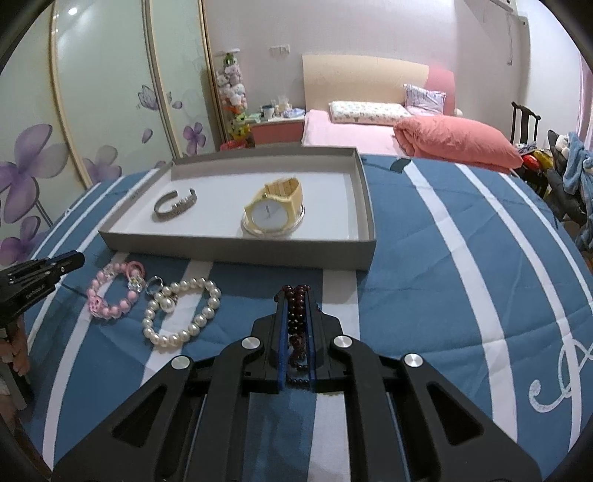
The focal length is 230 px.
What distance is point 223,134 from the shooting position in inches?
82.54

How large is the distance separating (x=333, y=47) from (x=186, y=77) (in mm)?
1290

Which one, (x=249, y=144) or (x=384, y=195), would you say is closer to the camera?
(x=384, y=195)

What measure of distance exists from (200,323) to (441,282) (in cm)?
20.3

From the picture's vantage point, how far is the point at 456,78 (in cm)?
140.4

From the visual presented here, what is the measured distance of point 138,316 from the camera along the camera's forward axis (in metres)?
0.166

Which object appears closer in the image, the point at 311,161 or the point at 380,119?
the point at 311,161

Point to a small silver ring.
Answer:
(153, 286)

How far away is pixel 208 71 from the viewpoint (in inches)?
63.80

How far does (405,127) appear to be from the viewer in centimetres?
112.0

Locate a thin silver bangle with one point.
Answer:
(256,229)

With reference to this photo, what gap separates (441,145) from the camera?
84.9 cm

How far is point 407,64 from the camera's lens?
143.3cm

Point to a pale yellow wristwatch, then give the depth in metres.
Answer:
(276, 210), 0.214 metres

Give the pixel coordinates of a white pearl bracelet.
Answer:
[182, 315]

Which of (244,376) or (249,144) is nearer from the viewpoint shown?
(244,376)

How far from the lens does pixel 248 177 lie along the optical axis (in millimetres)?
335

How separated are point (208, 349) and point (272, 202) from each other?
0.456 feet

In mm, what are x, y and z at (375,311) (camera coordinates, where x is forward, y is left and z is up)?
(160, -60, -54)

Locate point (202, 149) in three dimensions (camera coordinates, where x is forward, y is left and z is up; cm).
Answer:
(178.9, 82.4, 80.3)

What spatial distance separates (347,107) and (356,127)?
0.294 metres
